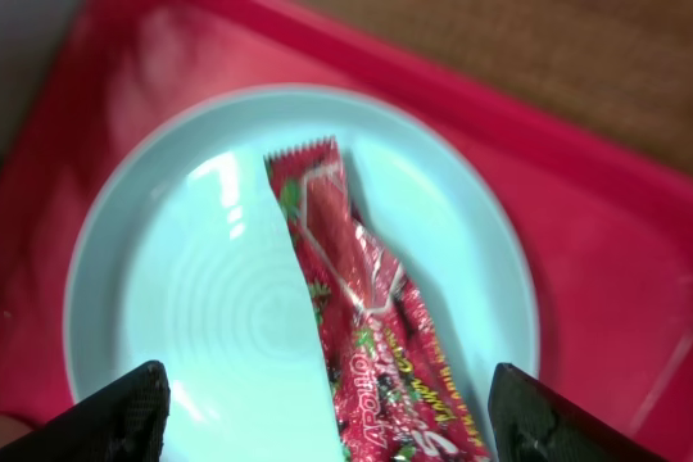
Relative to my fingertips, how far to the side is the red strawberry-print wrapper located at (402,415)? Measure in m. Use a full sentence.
Lining my fingers up with the red strawberry-print wrapper located at (402,415) takes a sideways move of 0.027 m to the right.
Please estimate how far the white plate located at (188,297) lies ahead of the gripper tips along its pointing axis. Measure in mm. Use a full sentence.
The fingertips would draw even with the white plate located at (188,297) after a forward move of 81 mm.
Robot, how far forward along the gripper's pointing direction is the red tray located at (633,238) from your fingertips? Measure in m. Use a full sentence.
In the gripper's forward direction, the gap from the tips to the red tray located at (633,238) measures 0.064 m.
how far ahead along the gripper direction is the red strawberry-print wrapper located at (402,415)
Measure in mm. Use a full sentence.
Along the gripper's pointing direction, the red strawberry-print wrapper located at (402,415) lies ahead of the fingertips by 37 mm.
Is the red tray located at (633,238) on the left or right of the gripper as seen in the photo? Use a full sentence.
For alignment with the red tray located at (633,238), the direction of travel is right.
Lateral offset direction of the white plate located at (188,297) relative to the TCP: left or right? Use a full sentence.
Measured against the claw, the white plate located at (188,297) lies left.
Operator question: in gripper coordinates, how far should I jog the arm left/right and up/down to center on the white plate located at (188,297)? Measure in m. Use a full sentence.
The alignment correction needed for the white plate located at (188,297) in the gripper's frame is 0.062 m to the left and 0.031 m down.
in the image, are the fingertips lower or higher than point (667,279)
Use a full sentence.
In the image, the fingertips appear lower than point (667,279).
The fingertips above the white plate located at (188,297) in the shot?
No.
